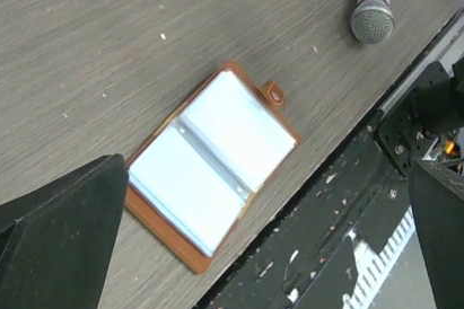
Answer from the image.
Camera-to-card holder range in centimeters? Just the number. 41.7
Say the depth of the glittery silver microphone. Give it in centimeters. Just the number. 56.6
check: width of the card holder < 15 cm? yes
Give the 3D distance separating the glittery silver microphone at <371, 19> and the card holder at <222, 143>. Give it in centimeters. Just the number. 25.3
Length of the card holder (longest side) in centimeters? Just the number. 15.8
